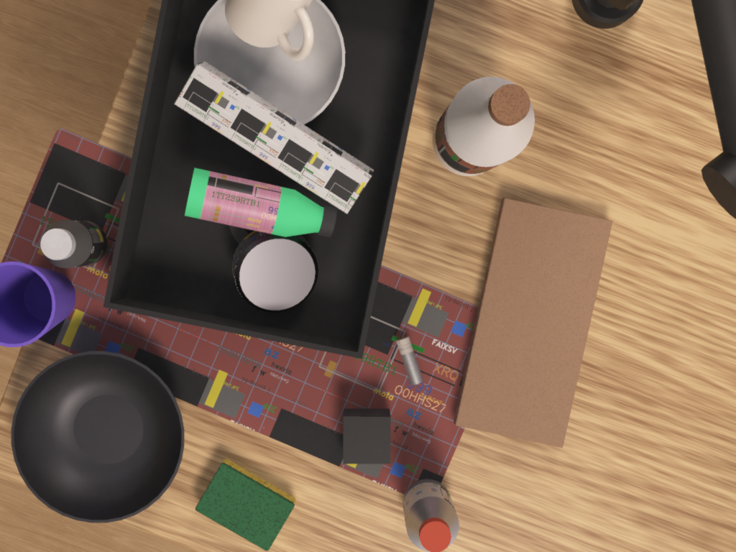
Question: Depth of the can near (x=274, y=271) from the viewer?
Answer: ~1032 mm

Question: the depth at the box near (x=532, y=322)?
Answer: ~1066 mm

Question: What is the distance between the camera and the point at (x=78, y=497)?
Answer: ~1067 mm

Question: distance camera the point at (x=114, y=410)
Answer: ~1085 mm

Question: Find the depth of the battery near (x=410, y=360).
Answer: ~1075 mm

Question: In three-dimensional space, how far apart are the can near (x=274, y=271) and the point at (x=114, y=410)?
Answer: ~234 mm

